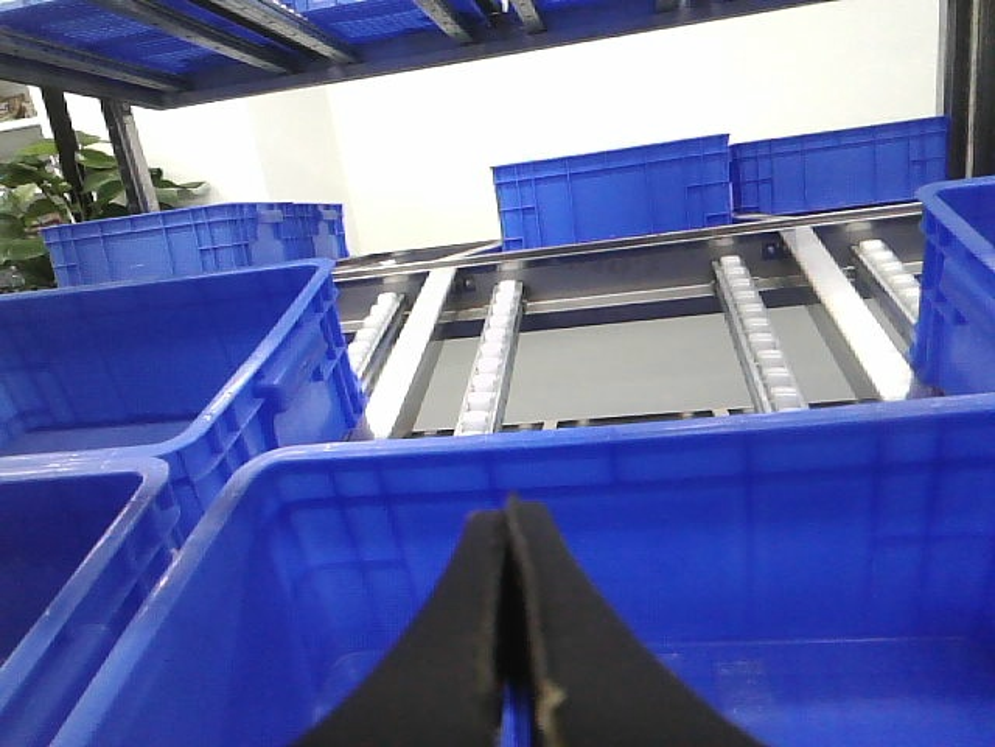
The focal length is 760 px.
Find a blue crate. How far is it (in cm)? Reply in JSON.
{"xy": [661, 187], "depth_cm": 141.7}
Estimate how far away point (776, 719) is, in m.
0.429
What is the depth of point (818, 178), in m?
1.696
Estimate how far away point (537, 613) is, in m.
0.083
